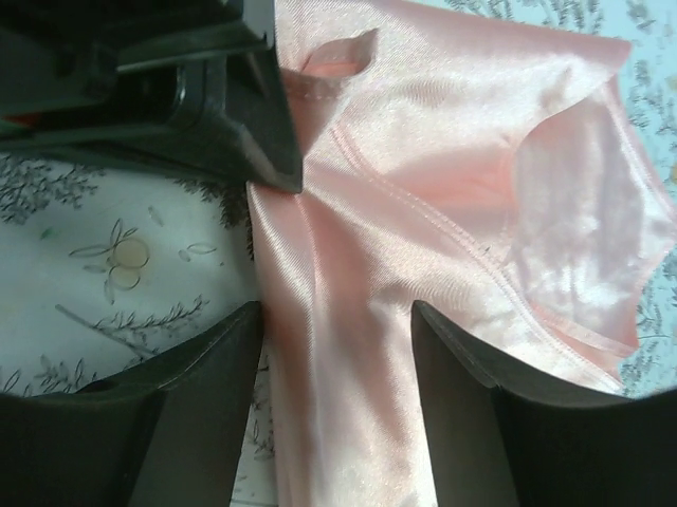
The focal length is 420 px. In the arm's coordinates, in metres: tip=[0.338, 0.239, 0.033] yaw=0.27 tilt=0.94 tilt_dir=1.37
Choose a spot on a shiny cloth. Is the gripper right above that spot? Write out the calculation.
Shiny cloth: at (482, 185)
Spot straight below the gripper: (321, 307)
Gap right in the image ≈ 0.093 m
Gap up in the image ≈ 0.052 m
Image right, in the arm's axes = (cos(yaw), sin(yaw)) = (cos(0.27), sin(0.27)) = (0.964, 0.267)
Image up, in the arm's axes = (-sin(yaw), cos(yaw)) = (-0.267, 0.964)
Move = gap right × image right + gap up × image up = 0.093 × (0.964, 0.267) + 0.052 × (-0.267, 0.964) = (0.076, 0.075) m
Target = tip + move = (0.338, 0.239) + (0.076, 0.075) = (0.414, 0.314) m
Distance to move = √(0.076² + 0.075²) = 0.107 m
Lined up (within 0.02 m)? 0.107 ≥ 0.02, so no
